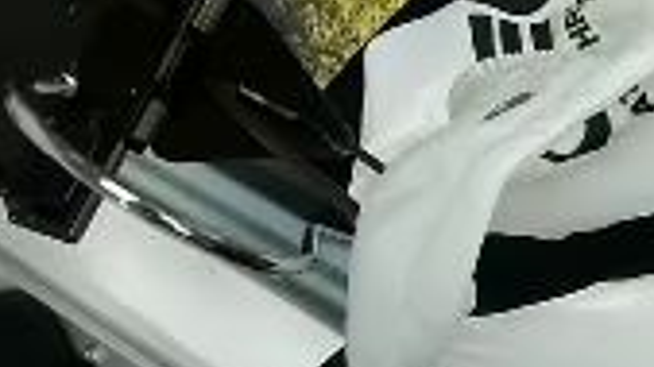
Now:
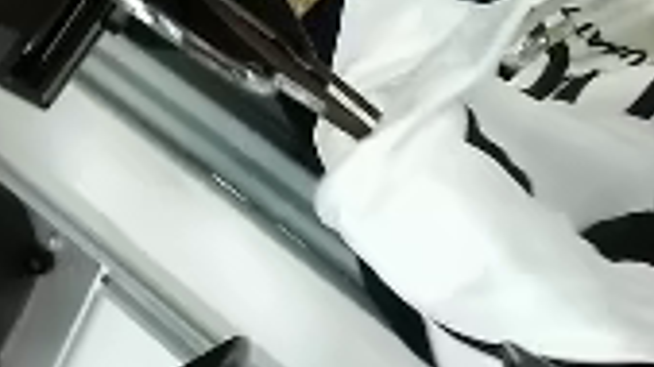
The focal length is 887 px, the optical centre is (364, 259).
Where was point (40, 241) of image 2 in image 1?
[81, 354]
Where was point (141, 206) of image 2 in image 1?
[181, 309]
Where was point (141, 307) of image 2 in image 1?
out of view
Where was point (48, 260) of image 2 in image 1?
out of view
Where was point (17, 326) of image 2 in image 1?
out of view
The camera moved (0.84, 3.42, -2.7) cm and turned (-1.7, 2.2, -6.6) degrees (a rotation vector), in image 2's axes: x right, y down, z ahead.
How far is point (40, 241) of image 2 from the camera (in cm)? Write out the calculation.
Match in image 1: (81, 354)
Lens distortion: small
Corrected for the turn = (81, 354) rotated by (1.7, -2.2, 6.6) degrees = (36, 293)
Parallax in y = 293 - 241 = 52 px
Pixels from centre = 293 - 259 = 34 px
Depth = (focal length * move down - pixels from centre * move ahead) / parallax = (887 * 3.42 - 34 * (-2.7)) / 52 = (3033.54 - (-91.8)) / 52 = 3125.34 / 52 = 60.1 cm
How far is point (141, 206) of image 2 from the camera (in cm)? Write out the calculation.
Match in image 1: (181, 309)
Lens distortion: small
Corrected for the turn = (181, 309) rotated by (1.7, -2.2, 6.6) degrees = (142, 260)
Parallax in y = 260 - 206 = 54 px
Pixels from centre = 260 - 259 = 1 px
Depth = (focal length * move down - pixels from centre * move ahead) / parallax = (887 * 3.42 - 1 * (-2.7)) / 54 = (3033.54 - (-2.7)) / 54 = 3036.24 / 54 = 56.2 cm
